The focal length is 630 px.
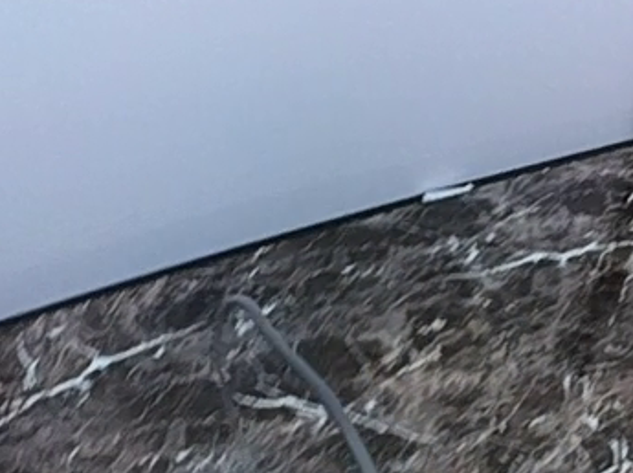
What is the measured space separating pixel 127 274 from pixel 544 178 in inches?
19.66

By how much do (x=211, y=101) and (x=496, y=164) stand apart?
379mm

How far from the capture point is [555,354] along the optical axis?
522mm

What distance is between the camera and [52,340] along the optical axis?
1.845 feet

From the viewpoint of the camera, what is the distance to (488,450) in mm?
452

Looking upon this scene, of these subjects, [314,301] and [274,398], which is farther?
[314,301]

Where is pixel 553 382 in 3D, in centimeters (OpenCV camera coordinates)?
(20.0, 12.4, 49.8)

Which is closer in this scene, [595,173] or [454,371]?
[454,371]

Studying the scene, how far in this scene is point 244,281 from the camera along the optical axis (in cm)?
61.3

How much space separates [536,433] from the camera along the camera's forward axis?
46.0 centimetres

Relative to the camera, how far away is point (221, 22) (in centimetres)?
53.3

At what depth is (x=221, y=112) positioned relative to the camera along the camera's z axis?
1.917 ft

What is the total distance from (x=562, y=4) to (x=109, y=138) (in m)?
0.514

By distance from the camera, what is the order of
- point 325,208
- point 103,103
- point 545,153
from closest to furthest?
point 103,103 → point 325,208 → point 545,153

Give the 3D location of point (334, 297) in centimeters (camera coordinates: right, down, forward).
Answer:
(1.7, 5.8, 59.1)

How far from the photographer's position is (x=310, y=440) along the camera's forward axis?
0.469 metres

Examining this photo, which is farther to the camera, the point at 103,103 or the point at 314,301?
the point at 314,301

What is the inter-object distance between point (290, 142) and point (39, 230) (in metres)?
0.265

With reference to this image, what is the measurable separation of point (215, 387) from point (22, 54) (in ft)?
1.061

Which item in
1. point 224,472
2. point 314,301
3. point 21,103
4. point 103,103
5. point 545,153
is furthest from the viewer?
point 545,153

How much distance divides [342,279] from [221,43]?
0.823 feet

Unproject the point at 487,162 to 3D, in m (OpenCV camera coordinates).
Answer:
(0.210, -0.093, 0.759)

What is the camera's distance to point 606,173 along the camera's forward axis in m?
0.748
